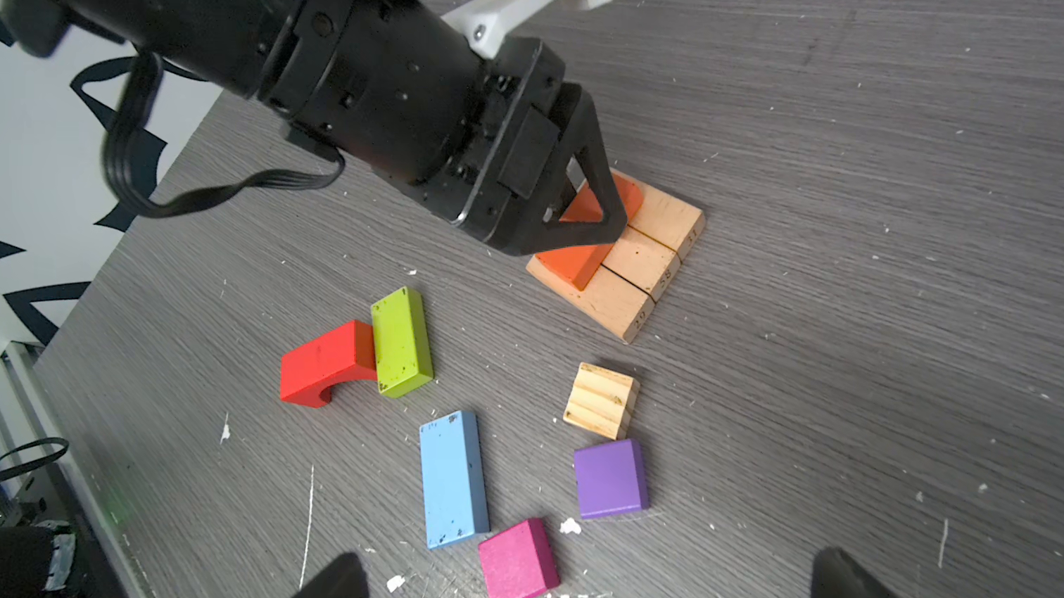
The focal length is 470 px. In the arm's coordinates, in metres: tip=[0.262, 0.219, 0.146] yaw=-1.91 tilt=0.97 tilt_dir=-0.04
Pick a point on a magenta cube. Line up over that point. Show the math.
Magenta cube: at (517, 565)
Where the gripper would land: (708, 548)
Error right in the picture ≈ -0.085 m
Error up in the picture ≈ -0.007 m
Picture right, in the arm's axes = (cos(yaw), sin(yaw)) = (cos(-1.91), sin(-1.91)) = (-0.333, -0.943)
Picture up, in the arm's axes = (-sin(yaw), cos(yaw)) = (0.943, -0.333)
Move = error right × picture right + error up × picture up = -0.085 × (-0.333, -0.943) + (-0.007) × (0.943, -0.333) = (0.022, 0.082) m
New position = tip + move = (0.262, 0.219) + (0.022, 0.082) = (0.284, 0.301) m
Distance to move = √(0.022² + 0.082²) = 0.085 m
Lined up before moving (within 0.02 m)? 0.085 ≥ 0.02, so no
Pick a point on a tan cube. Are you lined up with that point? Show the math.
Tan cube: at (601, 399)
Where the gripper would land: (708, 548)
Error right in the picture ≈ -0.042 m
Error up in the picture ≈ 0.062 m
Picture right, in the arm's axes = (cos(yaw), sin(yaw)) = (cos(-1.91), sin(-1.91)) = (-0.333, -0.943)
Picture up, in the arm's axes = (-sin(yaw), cos(yaw)) = (0.943, -0.333)
Move = error right × picture right + error up × picture up = -0.042 × (-0.333, -0.943) + 0.062 × (0.943, -0.333) = (0.072, 0.019) m
New position = tip + move = (0.262, 0.219) + (0.072, 0.019) = (0.334, 0.238) m
Distance to move = √(0.072² + 0.019²) = 0.074 m
Lined up (within 0.02 m)? 0.074 ≥ 0.02, so no
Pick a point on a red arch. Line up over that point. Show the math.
Red arch: at (324, 366)
Where the gripper would land: (708, 548)
Error right in the picture ≈ -0.215 m
Error up in the picture ≈ 0.094 m
Picture right, in the arm's axes = (cos(yaw), sin(yaw)) = (cos(-1.91), sin(-1.91)) = (-0.333, -0.943)
Picture up, in the arm's axes = (-sin(yaw), cos(yaw)) = (0.943, -0.333)
Move = error right × picture right + error up × picture up = -0.215 × (-0.333, -0.943) + 0.094 × (0.943, -0.333) = (0.160, 0.171) m
New position = tip + move = (0.262, 0.219) + (0.160, 0.171) = (0.422, 0.390) m
Distance to move = √(0.160² + 0.171²) = 0.234 m
Lined up before moving (within 0.02 m)? 0.234 ≥ 0.02, so no
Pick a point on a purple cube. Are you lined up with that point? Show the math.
Purple cube: at (610, 476)
Where the gripper would land: (708, 548)
Error right in the picture ≈ -0.037 m
Error up in the picture ≈ 0.028 m
Picture right, in the arm's axes = (cos(yaw), sin(yaw)) = (cos(-1.91), sin(-1.91)) = (-0.333, -0.943)
Picture up, in the arm's axes = (-sin(yaw), cos(yaw)) = (0.943, -0.333)
Move = error right × picture right + error up × picture up = -0.037 × (-0.333, -0.943) + 0.028 × (0.943, -0.333) = (0.039, 0.026) m
New position = tip + move = (0.262, 0.219) + (0.039, 0.026) = (0.301, 0.245) m
Distance to move = √(0.039² + 0.026²) = 0.047 m
Lined up (within 0.02 m)? 0.047 ≥ 0.02, so no
